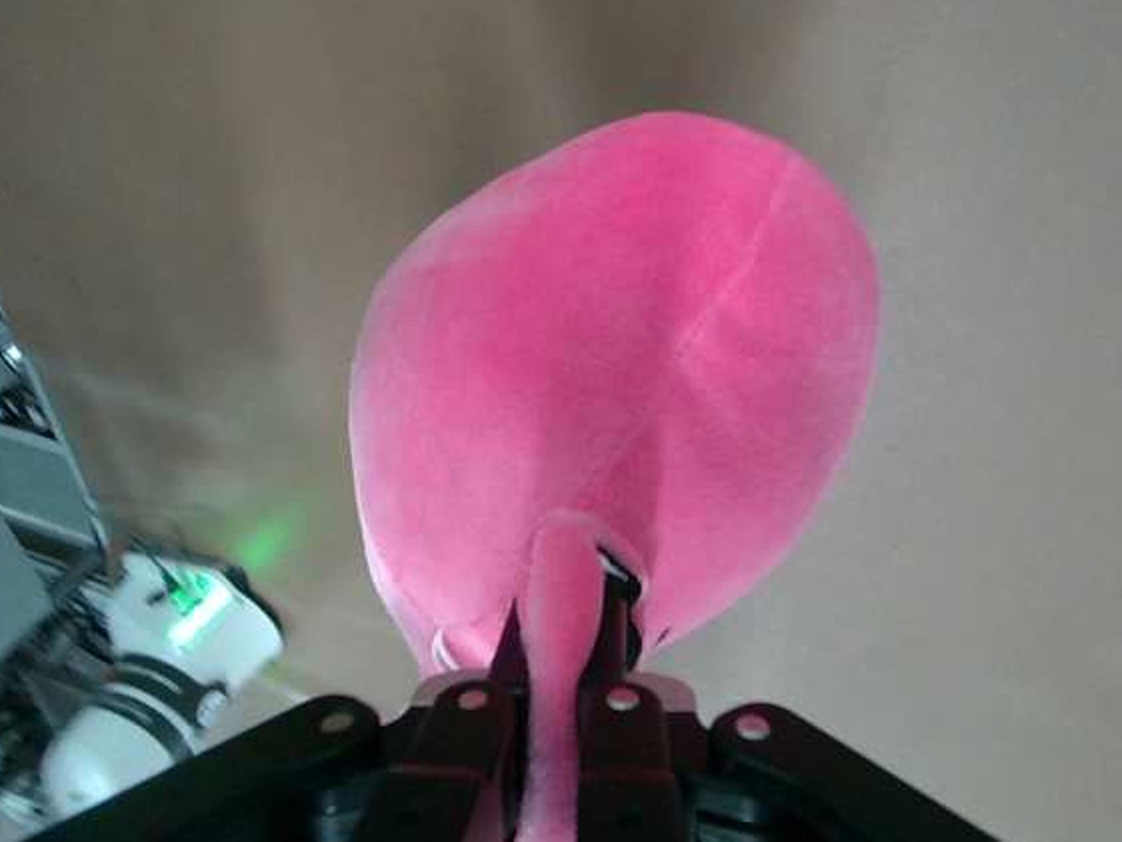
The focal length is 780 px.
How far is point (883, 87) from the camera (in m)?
0.398
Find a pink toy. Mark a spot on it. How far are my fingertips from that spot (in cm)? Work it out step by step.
Where the fingertips would meet: at (567, 675), depth: about 16.4 cm
Pink toy: at (617, 355), depth: about 16.7 cm
Ahead = object depth - fingertip depth = 16.7 - 16.4 = 0.3 cm
Right of the fingertips: about 1.1 cm
Down from the fingertips: about -6.8 cm
Straight-line distance = sqrt(ahead^2 + right^2 + down^2) = sqrt(0.3^2 + 1.1^2 + (-6.8)^2) = 6.9 cm
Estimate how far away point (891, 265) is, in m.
0.449
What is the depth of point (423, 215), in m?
0.522
